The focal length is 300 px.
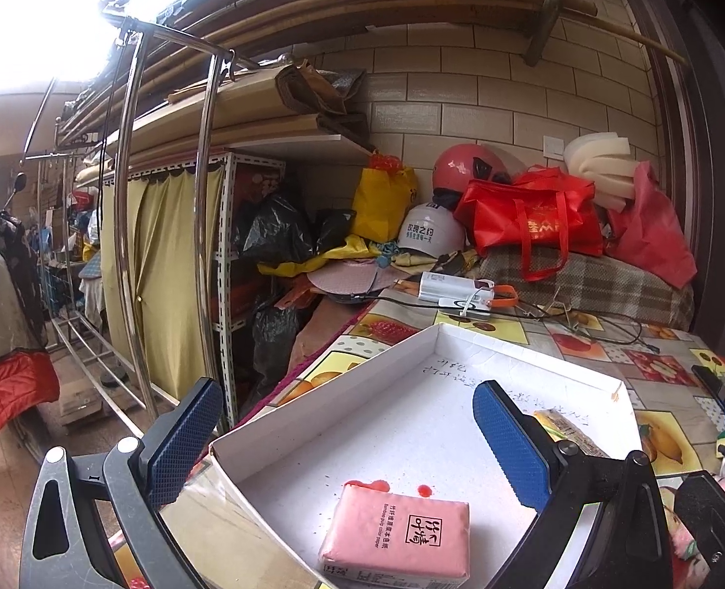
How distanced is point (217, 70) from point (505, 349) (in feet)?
2.869

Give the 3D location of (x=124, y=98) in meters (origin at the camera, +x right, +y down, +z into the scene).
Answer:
(-0.493, -0.422, 0.383)

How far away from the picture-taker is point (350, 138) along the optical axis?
844 millimetres

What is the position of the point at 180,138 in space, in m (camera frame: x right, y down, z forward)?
(-0.623, -0.550, 0.807)

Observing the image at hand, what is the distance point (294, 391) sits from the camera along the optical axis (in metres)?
0.272

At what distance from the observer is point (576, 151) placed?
0.657m

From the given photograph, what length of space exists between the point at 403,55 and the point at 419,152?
1.499 feet

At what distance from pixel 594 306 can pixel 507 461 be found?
817 millimetres

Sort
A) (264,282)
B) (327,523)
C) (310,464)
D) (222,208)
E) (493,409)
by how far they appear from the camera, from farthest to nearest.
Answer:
(264,282)
(222,208)
(310,464)
(327,523)
(493,409)

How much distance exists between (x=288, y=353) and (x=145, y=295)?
0.810m

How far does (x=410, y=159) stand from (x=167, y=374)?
1.393m

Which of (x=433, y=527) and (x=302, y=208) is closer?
(x=433, y=527)

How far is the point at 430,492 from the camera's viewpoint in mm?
167

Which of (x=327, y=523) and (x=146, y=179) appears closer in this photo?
(x=327, y=523)

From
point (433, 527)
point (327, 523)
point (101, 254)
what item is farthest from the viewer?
point (101, 254)

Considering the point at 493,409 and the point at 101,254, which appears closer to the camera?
the point at 493,409

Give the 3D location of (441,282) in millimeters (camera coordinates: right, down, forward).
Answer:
(153, -24, 573)

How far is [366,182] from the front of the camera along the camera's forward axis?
853 mm

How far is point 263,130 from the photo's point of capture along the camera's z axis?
693 millimetres

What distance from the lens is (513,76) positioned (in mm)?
839

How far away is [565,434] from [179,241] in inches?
47.52

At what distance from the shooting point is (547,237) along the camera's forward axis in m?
0.643

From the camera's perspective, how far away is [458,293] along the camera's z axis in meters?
0.554
